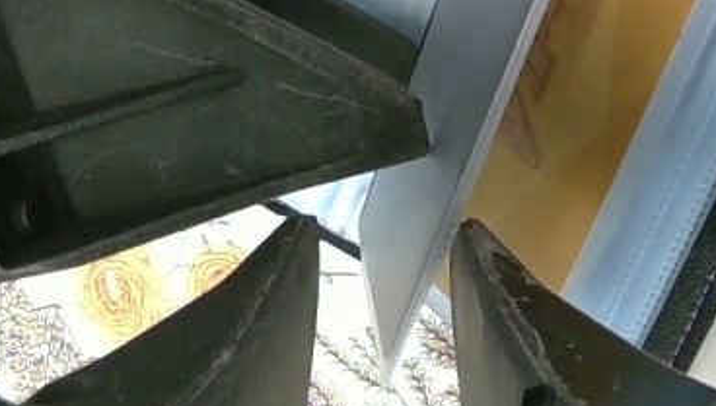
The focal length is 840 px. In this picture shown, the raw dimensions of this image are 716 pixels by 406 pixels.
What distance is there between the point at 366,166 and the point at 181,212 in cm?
3.5

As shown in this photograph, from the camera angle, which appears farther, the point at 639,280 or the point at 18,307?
the point at 18,307

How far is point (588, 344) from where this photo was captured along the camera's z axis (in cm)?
8.7

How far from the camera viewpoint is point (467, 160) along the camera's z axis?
0.506 ft

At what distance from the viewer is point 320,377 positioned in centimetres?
22.4

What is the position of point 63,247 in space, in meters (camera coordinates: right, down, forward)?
(-0.053, 0.008, 0.154)

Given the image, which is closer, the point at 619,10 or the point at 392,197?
the point at 619,10

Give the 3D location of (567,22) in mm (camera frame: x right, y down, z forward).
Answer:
(44, -38, 172)

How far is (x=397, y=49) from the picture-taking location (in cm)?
18.4

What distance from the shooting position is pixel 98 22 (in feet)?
0.47

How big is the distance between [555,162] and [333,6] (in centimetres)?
5.9

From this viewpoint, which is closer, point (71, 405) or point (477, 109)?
point (71, 405)

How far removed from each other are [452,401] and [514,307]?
11.2 cm

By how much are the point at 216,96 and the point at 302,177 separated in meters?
0.02

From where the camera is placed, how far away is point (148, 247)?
0.821 ft

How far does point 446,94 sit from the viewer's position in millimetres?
168

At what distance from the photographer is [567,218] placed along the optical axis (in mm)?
179

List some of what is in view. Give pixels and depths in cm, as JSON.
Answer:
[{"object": "grey card", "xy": [487, 45], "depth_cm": 15.7}, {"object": "gold card", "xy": [594, 72], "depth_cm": 17.1}]
